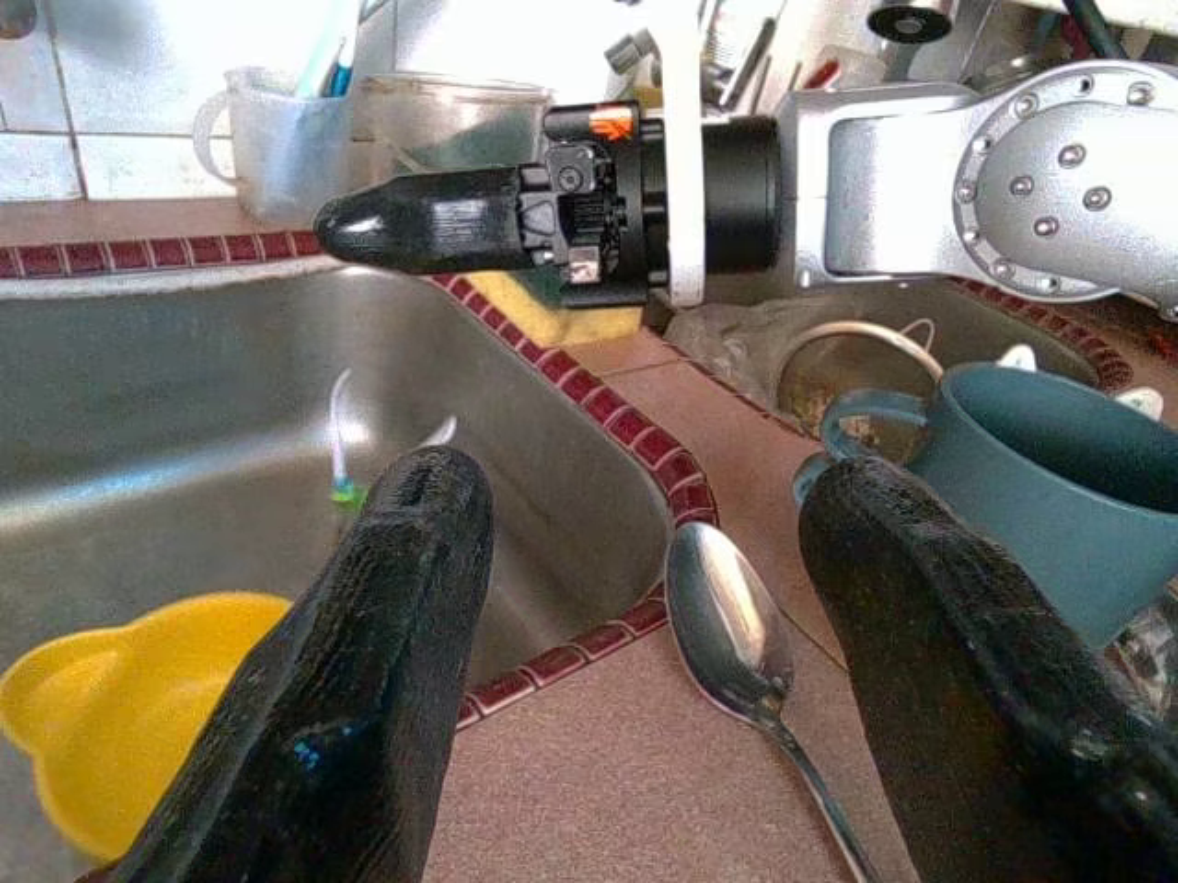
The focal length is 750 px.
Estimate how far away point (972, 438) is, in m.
0.215
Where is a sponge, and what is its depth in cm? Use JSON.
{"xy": [529, 302], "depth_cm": 40.2}
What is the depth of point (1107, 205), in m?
0.180
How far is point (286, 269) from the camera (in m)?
0.425
